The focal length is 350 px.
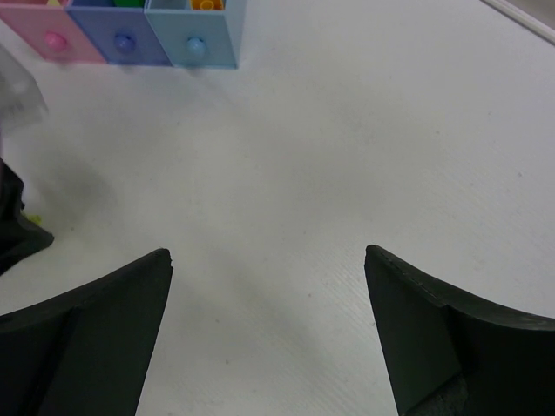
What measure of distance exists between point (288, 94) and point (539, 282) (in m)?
0.293

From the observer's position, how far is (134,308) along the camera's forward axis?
0.112 meters

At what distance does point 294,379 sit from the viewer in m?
0.287

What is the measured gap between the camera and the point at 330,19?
38.3 centimetres

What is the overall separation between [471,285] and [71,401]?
31.2cm

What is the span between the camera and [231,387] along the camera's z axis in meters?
0.287

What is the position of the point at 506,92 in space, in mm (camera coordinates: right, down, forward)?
(235, -118, 349)

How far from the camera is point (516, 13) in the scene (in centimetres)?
37.8

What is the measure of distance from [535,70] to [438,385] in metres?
0.404

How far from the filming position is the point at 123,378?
0.340 feet

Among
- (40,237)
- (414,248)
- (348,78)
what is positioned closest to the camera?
(40,237)

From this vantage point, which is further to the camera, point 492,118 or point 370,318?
point 492,118

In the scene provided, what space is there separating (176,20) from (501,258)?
0.363 meters

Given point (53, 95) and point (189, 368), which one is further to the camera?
point (53, 95)

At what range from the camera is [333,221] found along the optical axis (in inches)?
12.65

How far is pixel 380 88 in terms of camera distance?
1.170 feet

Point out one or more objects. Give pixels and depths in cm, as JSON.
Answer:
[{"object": "bins", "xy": [125, 43], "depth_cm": 34.0}]

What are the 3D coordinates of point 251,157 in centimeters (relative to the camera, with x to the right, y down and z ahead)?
(-2.6, -5.1, 34.3)
